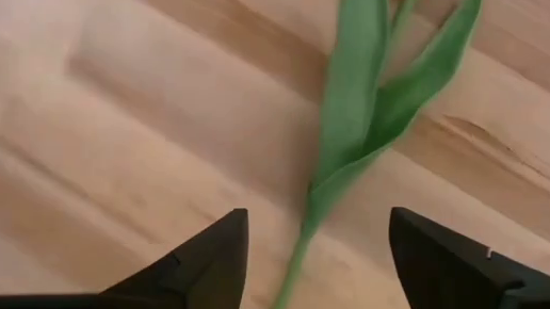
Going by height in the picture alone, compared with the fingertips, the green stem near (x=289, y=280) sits lower.
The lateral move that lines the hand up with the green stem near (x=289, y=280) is 11 mm to the left.
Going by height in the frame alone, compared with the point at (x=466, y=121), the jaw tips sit lower.
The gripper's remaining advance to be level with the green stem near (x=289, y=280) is 27 mm.
